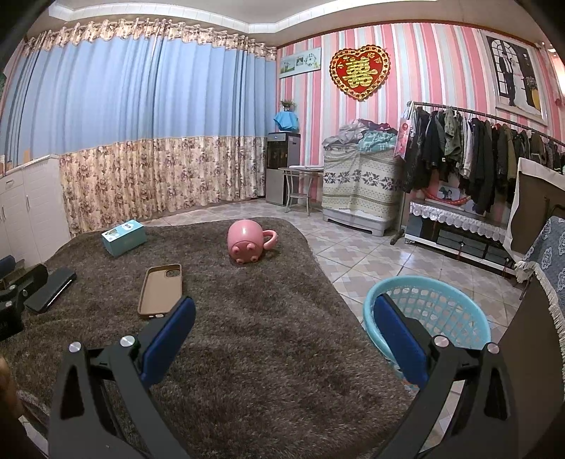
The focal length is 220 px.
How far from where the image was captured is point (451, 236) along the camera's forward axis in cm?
152.5

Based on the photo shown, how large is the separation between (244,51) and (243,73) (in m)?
0.421

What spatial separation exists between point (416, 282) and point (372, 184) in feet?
5.646

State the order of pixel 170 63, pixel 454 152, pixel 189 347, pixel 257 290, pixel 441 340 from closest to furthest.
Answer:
pixel 441 340 < pixel 189 347 < pixel 257 290 < pixel 454 152 < pixel 170 63

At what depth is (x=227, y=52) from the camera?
2.184 meters

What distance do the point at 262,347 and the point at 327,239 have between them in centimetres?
172.3

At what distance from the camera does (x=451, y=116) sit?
47.54 inches

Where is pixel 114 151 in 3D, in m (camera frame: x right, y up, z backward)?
(-1.851, 0.872, -1.720)

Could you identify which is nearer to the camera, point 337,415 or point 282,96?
point 337,415

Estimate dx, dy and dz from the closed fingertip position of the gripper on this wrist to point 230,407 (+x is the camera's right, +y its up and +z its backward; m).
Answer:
(-0.054, -0.137, -0.028)

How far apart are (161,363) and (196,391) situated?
0.162 m

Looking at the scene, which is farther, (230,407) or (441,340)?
(230,407)

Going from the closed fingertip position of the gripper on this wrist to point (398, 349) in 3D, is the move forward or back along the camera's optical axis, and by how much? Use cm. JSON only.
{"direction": "back", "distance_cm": 5.3}

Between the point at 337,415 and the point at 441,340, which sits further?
the point at 337,415

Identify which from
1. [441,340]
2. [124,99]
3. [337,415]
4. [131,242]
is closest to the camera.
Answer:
[441,340]

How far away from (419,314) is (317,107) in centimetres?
290.6

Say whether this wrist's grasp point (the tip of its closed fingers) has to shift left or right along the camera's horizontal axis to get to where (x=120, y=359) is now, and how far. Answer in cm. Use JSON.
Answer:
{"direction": "left", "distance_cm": 5.7}

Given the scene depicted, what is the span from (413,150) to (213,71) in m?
2.566

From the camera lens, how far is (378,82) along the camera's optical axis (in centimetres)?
192.3

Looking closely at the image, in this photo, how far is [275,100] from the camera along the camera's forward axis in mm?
3004

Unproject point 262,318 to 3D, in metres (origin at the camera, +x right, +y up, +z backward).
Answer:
(-0.030, -0.121, -0.286)

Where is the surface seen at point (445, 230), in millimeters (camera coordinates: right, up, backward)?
(1448, 10, -1560)

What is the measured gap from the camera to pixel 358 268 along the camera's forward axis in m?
1.443

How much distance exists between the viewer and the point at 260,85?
8.994 ft

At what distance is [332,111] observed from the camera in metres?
2.473

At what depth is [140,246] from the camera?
1.544 ft

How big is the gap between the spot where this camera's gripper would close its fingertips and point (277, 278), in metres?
0.258
